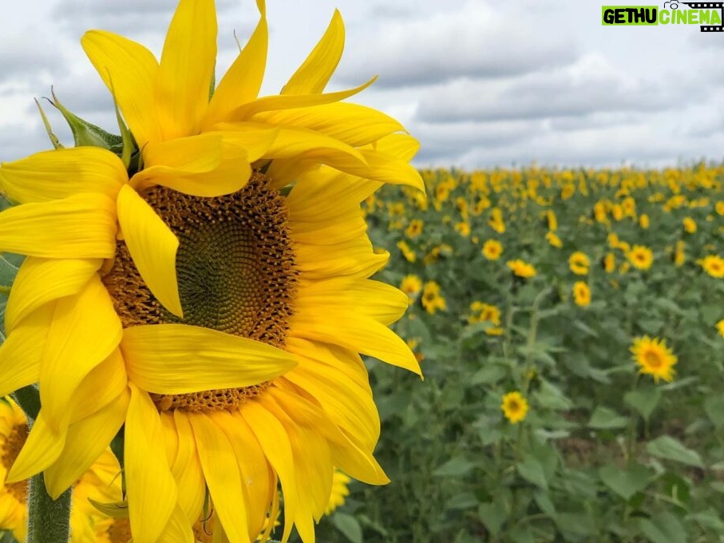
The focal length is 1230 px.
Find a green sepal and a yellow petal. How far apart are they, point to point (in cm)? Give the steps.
Green sepal: at (87, 130), depth ≈ 52.2 cm
Yellow petal: at (198, 358), depth ≈ 52.5 cm
Difference in the image plane ≈ 10.7 cm
Depth difference = 52.5 - 52.2 = 0.3 cm
Straight-line distance = √(difference in the image plane² + depth difference²) = √(10.7² + 0.3²) = 10.7 cm
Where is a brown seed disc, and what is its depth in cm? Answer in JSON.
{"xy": [217, 275], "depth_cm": 59.4}
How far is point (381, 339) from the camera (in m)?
0.60
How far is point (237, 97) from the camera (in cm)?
53.5
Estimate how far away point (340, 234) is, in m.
0.61
